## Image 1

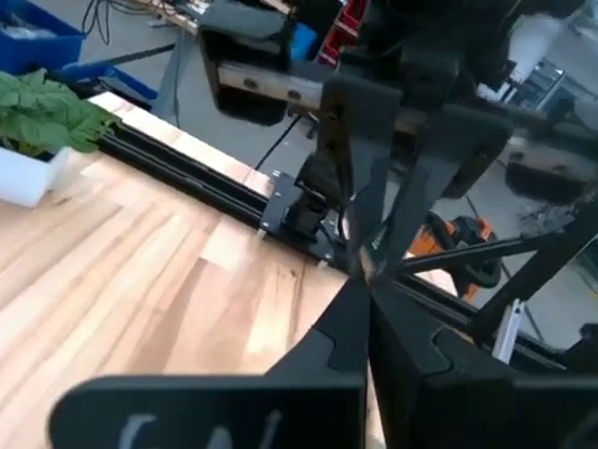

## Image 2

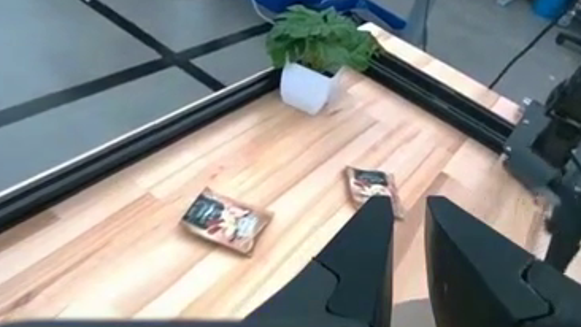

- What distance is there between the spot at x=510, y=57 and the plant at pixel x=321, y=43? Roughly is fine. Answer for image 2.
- That's roughly 2968mm.
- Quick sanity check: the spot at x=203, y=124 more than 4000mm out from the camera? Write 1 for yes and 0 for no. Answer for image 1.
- 0
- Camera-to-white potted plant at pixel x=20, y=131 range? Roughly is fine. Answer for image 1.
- About 394mm from the camera.
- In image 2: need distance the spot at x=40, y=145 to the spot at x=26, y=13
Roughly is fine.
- About 846mm.
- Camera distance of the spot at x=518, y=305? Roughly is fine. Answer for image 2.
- 59mm or so.
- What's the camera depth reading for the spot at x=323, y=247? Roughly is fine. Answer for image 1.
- 635mm or so.
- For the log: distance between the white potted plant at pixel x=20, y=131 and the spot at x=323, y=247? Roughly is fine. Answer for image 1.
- Just about 402mm.
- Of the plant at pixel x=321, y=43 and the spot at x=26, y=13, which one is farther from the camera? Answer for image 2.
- It's the spot at x=26, y=13.
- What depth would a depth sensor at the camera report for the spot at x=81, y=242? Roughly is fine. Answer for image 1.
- About 453mm.
